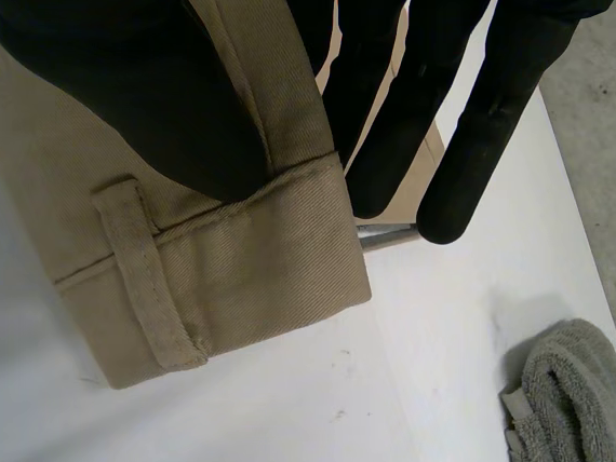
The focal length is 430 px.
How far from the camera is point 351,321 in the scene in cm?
26.2

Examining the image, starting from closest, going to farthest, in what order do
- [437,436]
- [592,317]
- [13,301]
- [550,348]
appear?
[13,301] → [437,436] → [550,348] → [592,317]

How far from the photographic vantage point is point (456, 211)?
123mm

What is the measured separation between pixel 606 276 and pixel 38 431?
750mm

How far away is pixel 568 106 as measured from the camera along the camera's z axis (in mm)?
640

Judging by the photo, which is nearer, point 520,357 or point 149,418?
point 149,418

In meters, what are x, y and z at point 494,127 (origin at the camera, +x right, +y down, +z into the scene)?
(0.053, -0.029, 0.119)

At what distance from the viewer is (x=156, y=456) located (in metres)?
0.17

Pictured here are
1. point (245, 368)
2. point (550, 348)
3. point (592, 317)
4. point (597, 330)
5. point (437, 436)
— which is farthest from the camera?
point (592, 317)

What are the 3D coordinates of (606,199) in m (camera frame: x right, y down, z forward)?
(0.448, -0.048, 0.630)

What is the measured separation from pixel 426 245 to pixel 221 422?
0.683 ft

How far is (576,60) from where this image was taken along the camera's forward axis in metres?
0.62

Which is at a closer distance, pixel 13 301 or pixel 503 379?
pixel 13 301

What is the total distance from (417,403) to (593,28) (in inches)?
24.06

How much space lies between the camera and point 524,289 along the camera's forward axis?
0.44 m

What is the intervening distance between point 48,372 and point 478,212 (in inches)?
14.47

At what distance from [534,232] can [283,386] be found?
0.40m

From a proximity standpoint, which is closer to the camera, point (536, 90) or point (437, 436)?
point (437, 436)

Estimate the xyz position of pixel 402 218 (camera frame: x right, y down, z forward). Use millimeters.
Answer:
(71, -9, 319)

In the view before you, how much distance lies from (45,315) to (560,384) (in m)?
0.36

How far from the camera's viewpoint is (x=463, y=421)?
0.32 metres

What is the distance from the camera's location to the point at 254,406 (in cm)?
20.5

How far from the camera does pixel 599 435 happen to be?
312 mm
